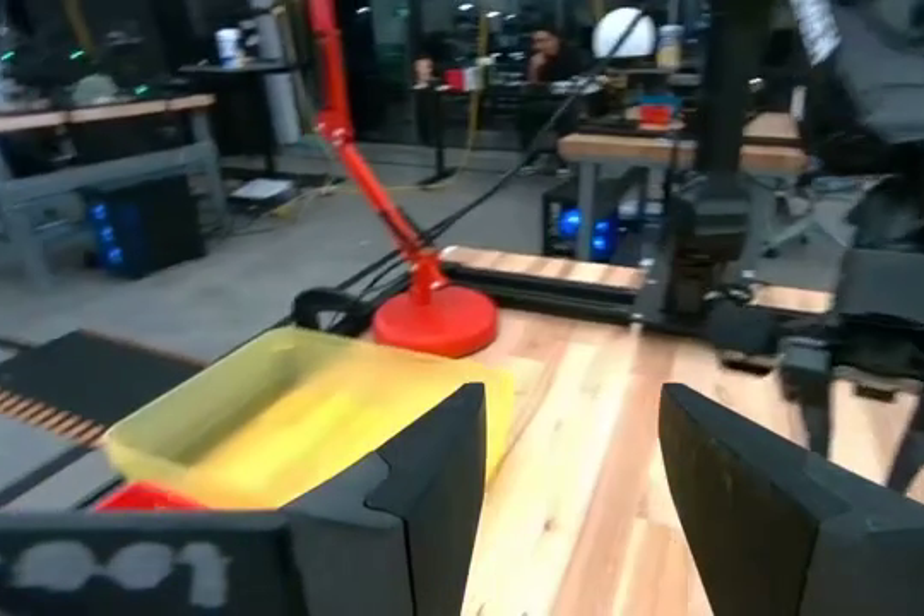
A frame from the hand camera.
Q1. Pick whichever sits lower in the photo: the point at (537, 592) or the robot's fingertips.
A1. the point at (537, 592)

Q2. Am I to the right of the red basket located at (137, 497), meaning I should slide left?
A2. yes

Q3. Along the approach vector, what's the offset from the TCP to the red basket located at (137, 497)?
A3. 19.3 centimetres

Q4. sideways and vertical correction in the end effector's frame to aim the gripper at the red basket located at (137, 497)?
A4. 26.1 centimetres left and 17.6 centimetres down

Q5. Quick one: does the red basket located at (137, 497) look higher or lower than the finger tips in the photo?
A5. lower

